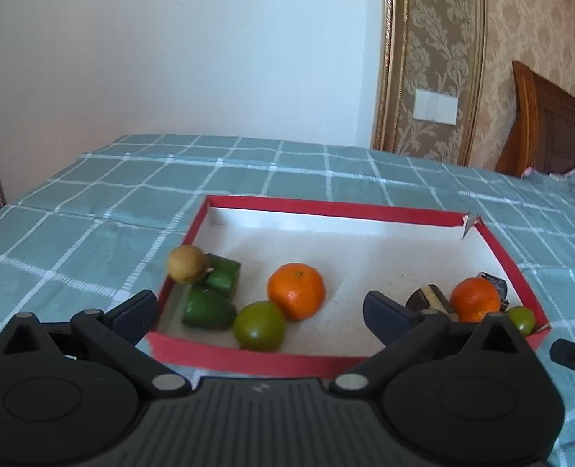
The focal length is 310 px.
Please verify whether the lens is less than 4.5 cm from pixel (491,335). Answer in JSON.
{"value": false}
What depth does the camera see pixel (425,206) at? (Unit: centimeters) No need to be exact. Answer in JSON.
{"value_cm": 43}
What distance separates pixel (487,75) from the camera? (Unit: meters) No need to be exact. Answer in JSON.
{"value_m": 0.84}
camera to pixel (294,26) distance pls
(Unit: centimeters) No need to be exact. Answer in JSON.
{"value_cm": 71}
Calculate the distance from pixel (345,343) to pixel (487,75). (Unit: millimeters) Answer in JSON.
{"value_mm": 1124}
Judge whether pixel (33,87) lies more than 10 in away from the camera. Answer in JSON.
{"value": true}
